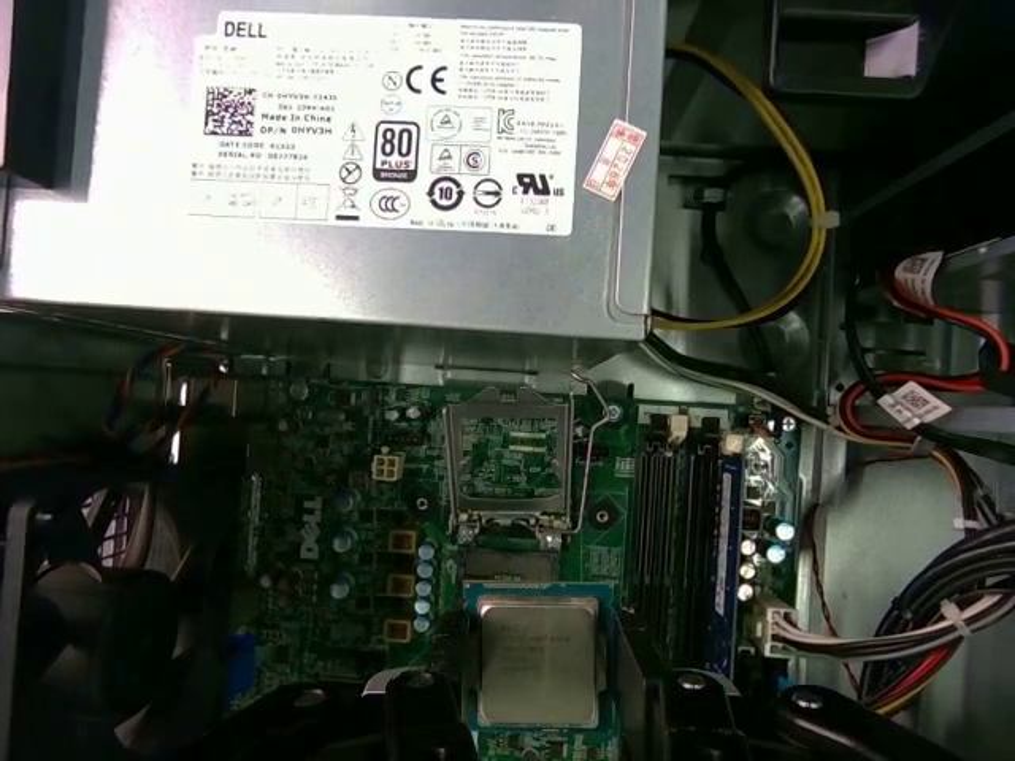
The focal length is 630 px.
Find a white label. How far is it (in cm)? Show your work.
Pixel: (333, 119)
Edge pixels: (194, 114), (576, 130)
Span in pixels = √((576 − 194)² + (130 − 114)²) = 382 px
Physical span ≈ 7.6 cm
Depth = focal length × physical span ÷ span in pixels = 630 × 7.6 ÷ 382 = 12.5 cm
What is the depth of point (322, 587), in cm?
26.2
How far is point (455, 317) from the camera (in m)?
0.123
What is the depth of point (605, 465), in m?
0.261
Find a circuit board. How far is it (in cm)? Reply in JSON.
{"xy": [354, 558], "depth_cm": 26.2}
